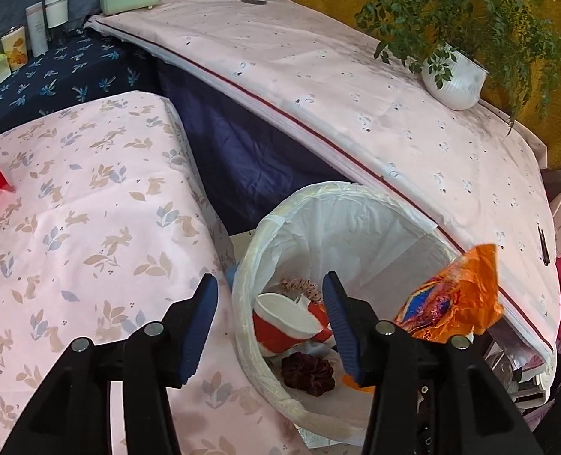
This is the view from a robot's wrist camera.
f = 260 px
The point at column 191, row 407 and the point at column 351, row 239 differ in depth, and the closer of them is the point at column 191, row 407.
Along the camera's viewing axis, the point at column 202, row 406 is 0.15 m out.
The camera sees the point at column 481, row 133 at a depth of 0.46 m.
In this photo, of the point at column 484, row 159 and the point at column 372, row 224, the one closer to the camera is the point at column 372, row 224.
